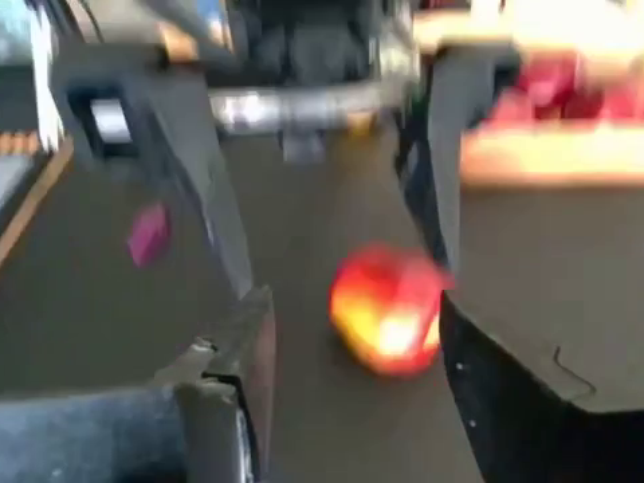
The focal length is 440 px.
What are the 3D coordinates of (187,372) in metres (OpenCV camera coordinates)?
(-0.022, 0.021, 0.069)

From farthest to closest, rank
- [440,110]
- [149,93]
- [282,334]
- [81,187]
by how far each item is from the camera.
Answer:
[81,187], [282,334], [440,110], [149,93]

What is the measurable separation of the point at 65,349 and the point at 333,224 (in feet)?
0.85

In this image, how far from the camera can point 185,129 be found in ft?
0.48

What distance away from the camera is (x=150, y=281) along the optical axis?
1.308 ft

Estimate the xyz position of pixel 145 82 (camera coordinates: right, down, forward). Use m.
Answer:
(-0.056, -0.051, 0.138)

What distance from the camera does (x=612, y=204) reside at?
0.42 meters

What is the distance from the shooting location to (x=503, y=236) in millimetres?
406

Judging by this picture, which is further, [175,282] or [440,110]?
[175,282]

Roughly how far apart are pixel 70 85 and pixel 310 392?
0.26 metres

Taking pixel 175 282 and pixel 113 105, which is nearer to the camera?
pixel 113 105

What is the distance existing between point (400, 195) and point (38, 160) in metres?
0.43

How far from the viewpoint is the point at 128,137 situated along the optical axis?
163 millimetres

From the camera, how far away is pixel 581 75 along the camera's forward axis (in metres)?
0.46

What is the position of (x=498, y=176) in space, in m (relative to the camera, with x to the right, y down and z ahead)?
(0.182, -0.067, 0.446)

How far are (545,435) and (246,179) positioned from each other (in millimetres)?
440

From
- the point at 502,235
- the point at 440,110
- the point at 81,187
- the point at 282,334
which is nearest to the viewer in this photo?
the point at 440,110

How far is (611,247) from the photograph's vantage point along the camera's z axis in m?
0.39

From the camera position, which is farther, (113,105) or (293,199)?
(293,199)

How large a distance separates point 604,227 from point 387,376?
25.8cm

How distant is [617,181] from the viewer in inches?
17.37

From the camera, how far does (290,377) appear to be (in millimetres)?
329

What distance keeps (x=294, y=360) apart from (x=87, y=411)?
0.31 metres
